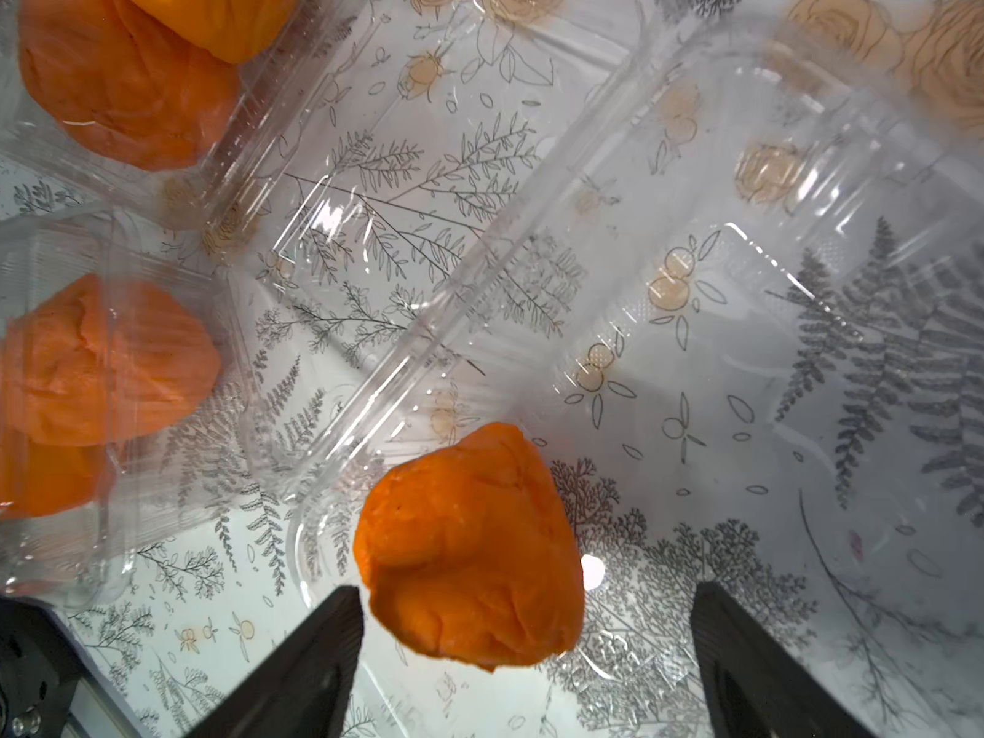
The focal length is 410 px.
Report fingertip-to-container located at (50, 493) range. Use metres.
Measured at the fingertips, my distance to the container located at (50, 493) is 0.228 m.
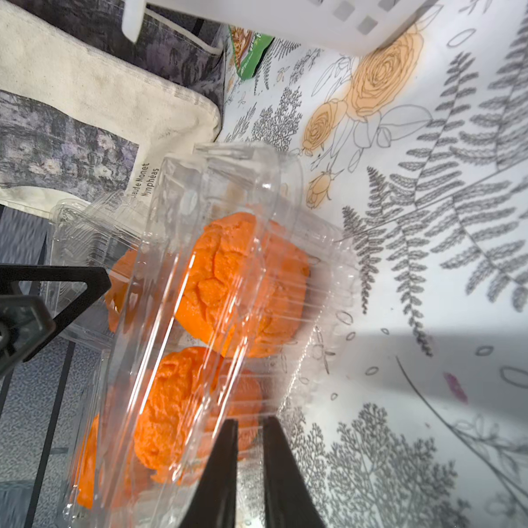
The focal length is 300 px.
Report fingertip-to-white basket located at (349, 26) range. Use metres.
Measured at the fingertips, my distance to the white basket located at (349, 26) is 0.154 m.
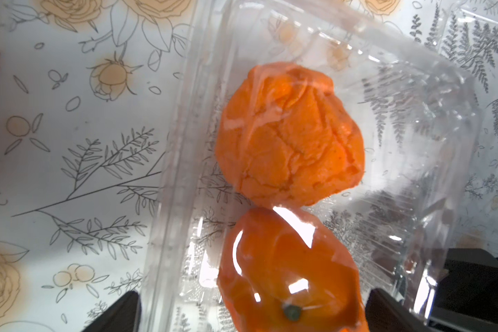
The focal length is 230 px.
Report fingertip-to-container located at (264, 19) range. Use metres.
Measured at the fingertips, my distance to the container located at (264, 19) is 0.141 m.
